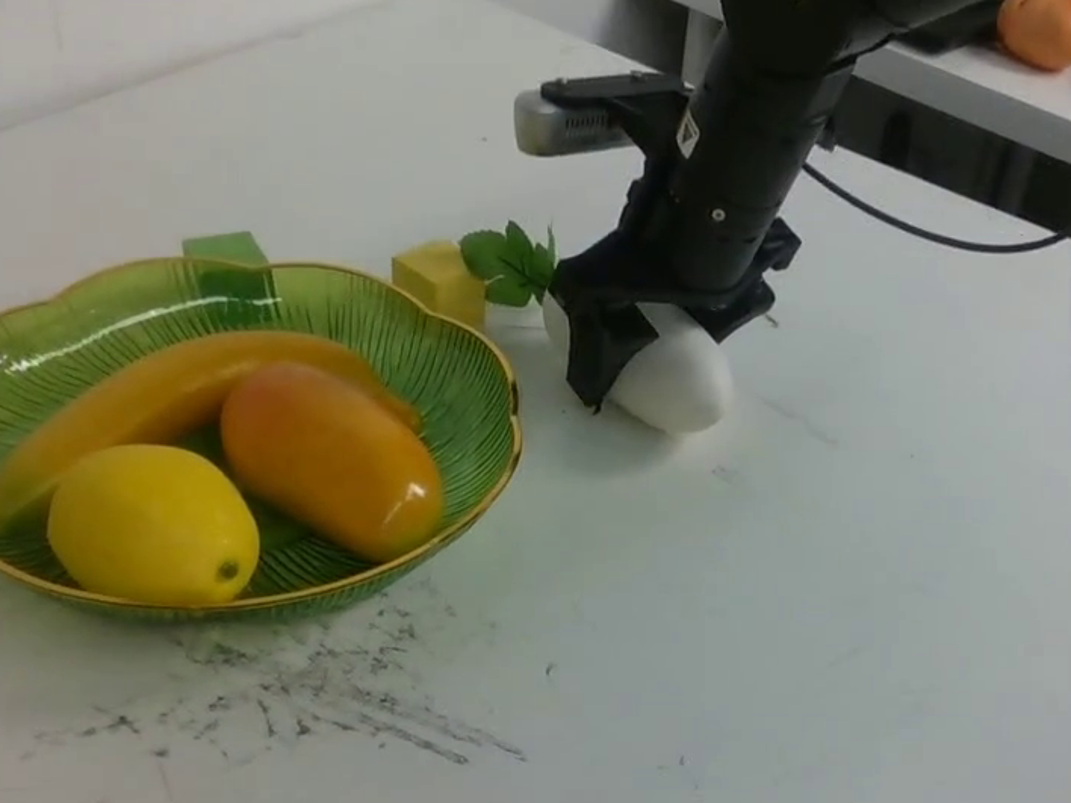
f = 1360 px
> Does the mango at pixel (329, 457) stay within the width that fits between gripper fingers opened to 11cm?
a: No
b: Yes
b: Yes
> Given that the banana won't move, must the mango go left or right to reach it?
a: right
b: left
b: left
